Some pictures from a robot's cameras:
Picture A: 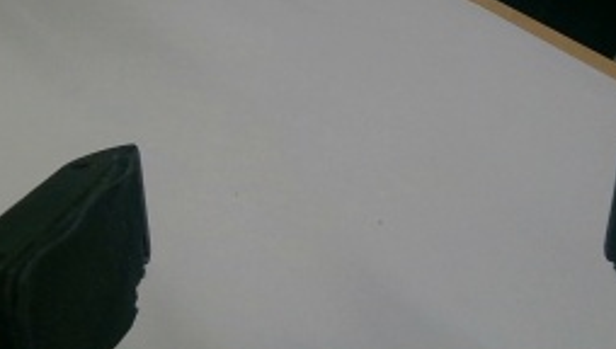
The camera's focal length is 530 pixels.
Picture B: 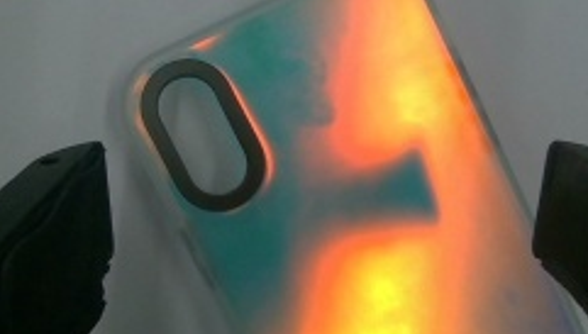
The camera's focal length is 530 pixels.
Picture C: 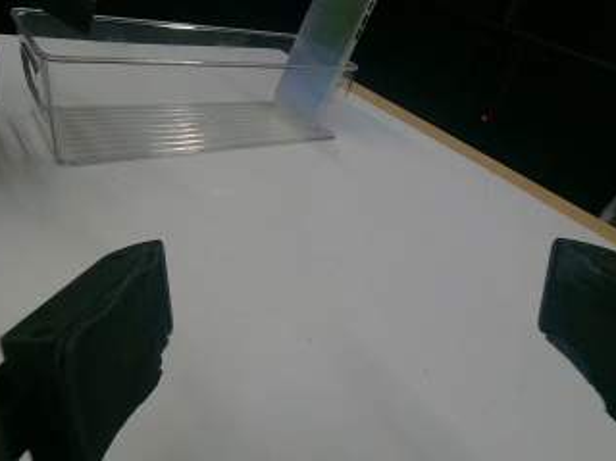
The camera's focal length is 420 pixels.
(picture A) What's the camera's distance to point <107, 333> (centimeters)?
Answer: Point <107, 333> sits about 7.8cm away.
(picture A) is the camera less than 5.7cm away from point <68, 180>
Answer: no
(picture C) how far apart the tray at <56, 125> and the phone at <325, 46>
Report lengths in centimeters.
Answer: Roughly 24.7cm in a straight line.
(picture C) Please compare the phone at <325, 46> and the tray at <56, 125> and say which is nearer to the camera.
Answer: It's the tray.
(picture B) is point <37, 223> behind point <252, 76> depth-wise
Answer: no
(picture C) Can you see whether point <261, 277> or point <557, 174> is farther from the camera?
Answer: Point <557, 174>, it's more distant.
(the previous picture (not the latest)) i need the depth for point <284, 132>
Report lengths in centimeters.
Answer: Roughly 12.8cm.
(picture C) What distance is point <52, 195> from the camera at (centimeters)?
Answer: Depth: 25.8cm.
